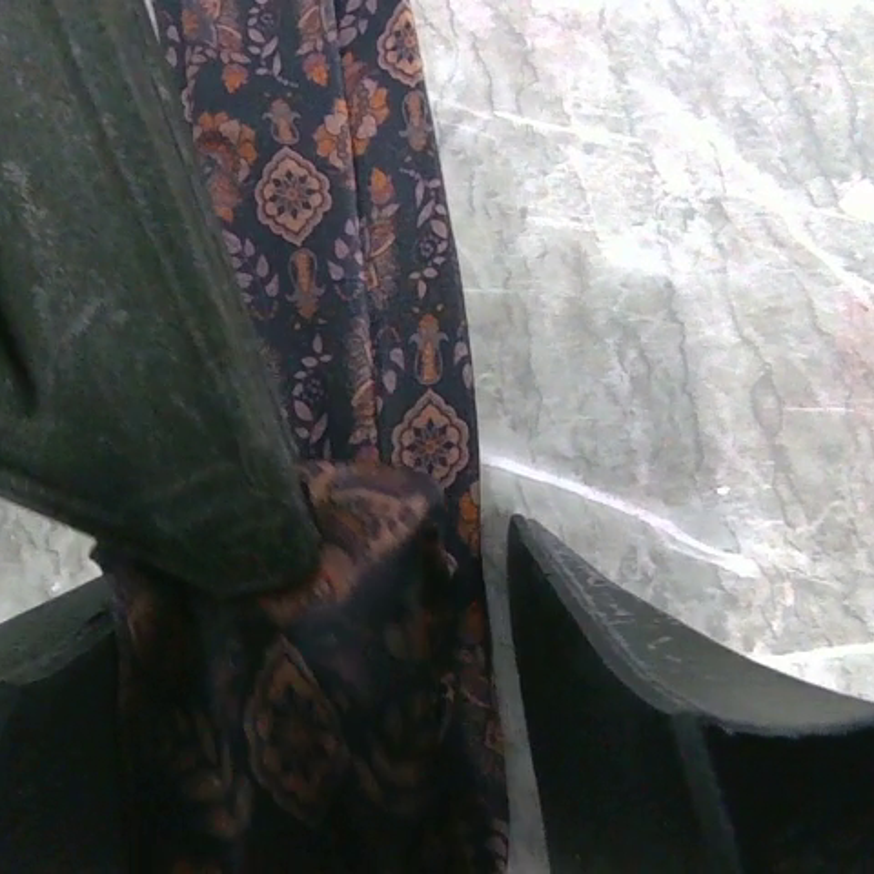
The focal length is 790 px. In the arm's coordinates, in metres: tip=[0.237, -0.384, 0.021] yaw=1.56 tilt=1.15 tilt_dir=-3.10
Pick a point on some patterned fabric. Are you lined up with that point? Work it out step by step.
Patterned fabric: at (310, 692)
Spot straight below the gripper: (370, 533)
Error right in the picture ≈ 0.001 m
Error up in the picture ≈ -0.026 m
Picture right, in the arm's axes = (cos(yaw), sin(yaw)) = (cos(1.56), sin(1.56)) = (0.011, 1.000)
Picture up, in the arm's axes = (-sin(yaw), cos(yaw)) = (-1.000, 0.011)
Move = error right · picture right + error up · picture up = 0.001 · (0.011, 1.000) + (-0.026) · (-1.000, 0.011) = (0.026, 0.001) m
Goal = tip + move = (0.237, -0.384) + (0.026, 0.001) = (0.263, -0.383) m
Distance to move = √(0.026² + 0.001²) = 0.026 m
Lined up (within 0.02 m)? 0.026 ≥ 0.02, so no
